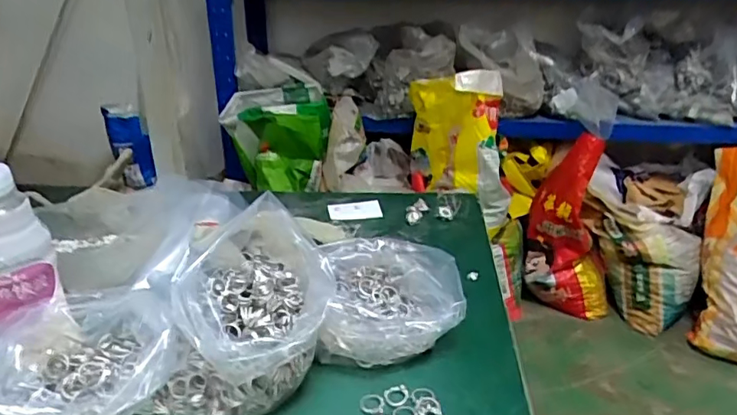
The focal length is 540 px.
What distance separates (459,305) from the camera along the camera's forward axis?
504 millimetres

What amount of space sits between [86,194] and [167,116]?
0.166m

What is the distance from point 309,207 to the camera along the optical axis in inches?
33.92

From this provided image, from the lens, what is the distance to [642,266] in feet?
5.544

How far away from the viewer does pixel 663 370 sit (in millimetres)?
1546

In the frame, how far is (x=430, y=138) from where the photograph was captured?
1.709 metres

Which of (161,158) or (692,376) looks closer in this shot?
(161,158)

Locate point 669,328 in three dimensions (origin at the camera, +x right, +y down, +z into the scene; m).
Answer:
(0.963, 0.386, 1.735)

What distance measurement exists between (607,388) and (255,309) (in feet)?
4.422

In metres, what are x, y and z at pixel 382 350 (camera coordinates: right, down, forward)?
(0.013, 0.132, 0.503)

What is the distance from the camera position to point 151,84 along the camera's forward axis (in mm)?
705

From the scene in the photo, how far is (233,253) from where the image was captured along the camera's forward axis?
55.9 cm

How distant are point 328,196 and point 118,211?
0.301m

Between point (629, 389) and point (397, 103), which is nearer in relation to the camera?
point (629, 389)

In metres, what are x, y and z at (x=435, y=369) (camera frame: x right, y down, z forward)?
(0.062, 0.150, 0.502)

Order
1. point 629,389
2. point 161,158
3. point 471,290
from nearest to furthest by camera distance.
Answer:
1. point 471,290
2. point 161,158
3. point 629,389

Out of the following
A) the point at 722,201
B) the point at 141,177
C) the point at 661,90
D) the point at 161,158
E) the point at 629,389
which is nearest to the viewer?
the point at 161,158

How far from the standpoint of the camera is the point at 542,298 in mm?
1793

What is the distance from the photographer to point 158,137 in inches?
29.61

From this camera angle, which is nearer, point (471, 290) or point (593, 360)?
point (471, 290)

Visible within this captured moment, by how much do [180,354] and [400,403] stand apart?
194 millimetres

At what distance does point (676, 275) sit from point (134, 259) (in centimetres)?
160.8

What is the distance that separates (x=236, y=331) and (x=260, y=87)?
1.579 m
